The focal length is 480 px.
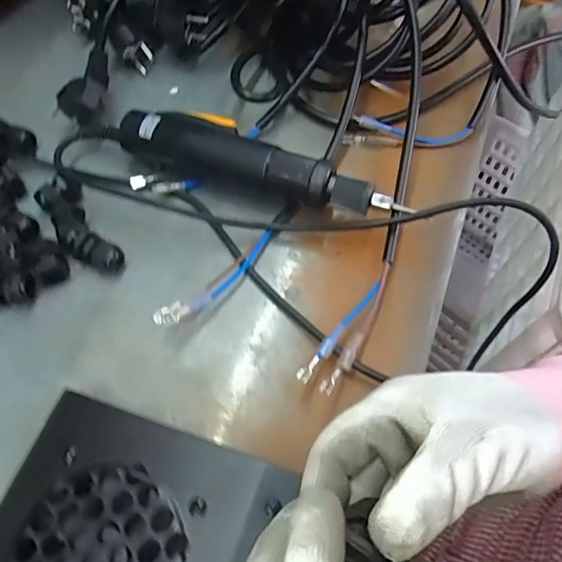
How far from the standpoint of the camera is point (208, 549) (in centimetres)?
24.0

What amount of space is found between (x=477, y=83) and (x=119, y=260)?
13.79 inches

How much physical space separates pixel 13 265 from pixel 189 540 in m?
0.23

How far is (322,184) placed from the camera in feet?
1.18

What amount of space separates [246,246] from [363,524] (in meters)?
0.26

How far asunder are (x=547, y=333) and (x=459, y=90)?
0.24 meters

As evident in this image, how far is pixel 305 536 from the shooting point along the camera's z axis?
150 millimetres

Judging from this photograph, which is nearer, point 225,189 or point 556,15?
point 225,189

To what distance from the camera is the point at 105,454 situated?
0.27 m

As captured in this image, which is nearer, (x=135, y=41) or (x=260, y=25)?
(x=135, y=41)

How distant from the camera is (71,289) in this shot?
36.1cm

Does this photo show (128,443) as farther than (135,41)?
No

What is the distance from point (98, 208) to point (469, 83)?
344mm

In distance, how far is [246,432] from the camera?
1.004 ft

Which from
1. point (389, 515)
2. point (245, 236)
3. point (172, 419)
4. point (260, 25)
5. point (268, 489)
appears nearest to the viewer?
point (389, 515)

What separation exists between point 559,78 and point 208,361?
4.023 feet

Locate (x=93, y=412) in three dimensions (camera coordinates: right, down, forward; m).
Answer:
(-0.112, 0.079, 0.288)

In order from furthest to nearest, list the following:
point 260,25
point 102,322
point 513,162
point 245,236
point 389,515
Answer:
point 513,162
point 260,25
point 245,236
point 102,322
point 389,515

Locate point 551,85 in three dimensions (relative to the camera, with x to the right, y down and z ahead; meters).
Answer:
(0.663, -0.480, 1.182)

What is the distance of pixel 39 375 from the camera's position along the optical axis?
336 millimetres

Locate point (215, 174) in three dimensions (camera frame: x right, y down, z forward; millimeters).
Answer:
(-52, -84, 379)

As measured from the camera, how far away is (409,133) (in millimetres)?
410

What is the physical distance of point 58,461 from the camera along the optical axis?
0.27 metres
